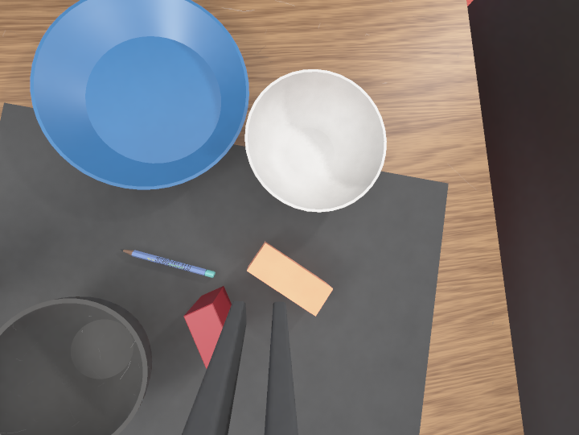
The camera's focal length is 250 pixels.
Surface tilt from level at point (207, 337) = 0 deg
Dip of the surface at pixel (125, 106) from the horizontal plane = 0 deg
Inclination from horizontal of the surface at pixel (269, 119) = 48 deg
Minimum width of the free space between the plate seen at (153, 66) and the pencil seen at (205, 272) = 0.076 meters
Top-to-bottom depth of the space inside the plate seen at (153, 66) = 0.028 meters
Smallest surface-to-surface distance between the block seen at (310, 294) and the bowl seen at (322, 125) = 0.052 meters
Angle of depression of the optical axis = 83 deg
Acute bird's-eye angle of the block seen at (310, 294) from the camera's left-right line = 34 deg
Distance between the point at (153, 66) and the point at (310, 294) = 0.343 meters
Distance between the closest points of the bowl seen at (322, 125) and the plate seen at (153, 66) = 0.012 meters
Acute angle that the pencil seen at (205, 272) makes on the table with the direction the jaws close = 15 deg
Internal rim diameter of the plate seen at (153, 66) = 0.229 meters
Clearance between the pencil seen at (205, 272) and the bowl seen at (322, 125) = 0.122 meters
